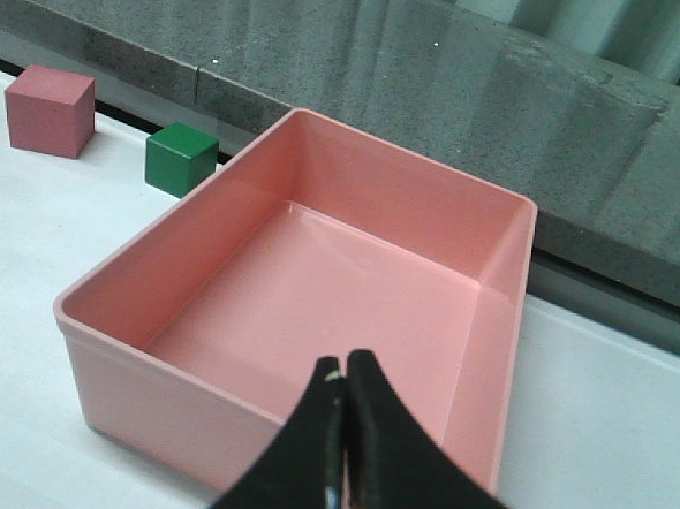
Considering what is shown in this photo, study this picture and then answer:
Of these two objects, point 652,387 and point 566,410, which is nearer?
point 566,410

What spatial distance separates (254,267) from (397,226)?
5.71 inches

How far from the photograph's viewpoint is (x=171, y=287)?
15.57 inches

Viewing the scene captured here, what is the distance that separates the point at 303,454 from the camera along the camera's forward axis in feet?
0.26

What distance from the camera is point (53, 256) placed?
450 millimetres

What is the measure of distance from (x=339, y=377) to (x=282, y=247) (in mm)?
414

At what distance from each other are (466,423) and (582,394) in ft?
0.51

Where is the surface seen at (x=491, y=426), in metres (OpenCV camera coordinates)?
(0.085, 0.096, 0.318)

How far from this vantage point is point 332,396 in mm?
94

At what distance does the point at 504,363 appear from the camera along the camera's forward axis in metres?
0.35

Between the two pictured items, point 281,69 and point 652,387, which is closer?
point 652,387

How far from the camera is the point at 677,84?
87.6 centimetres

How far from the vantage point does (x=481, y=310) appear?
486mm

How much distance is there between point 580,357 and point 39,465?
42.2 centimetres

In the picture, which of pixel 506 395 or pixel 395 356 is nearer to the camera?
pixel 506 395

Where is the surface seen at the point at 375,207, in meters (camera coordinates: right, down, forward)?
(0.033, -0.044, 0.535)

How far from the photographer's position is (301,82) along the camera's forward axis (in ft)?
1.94
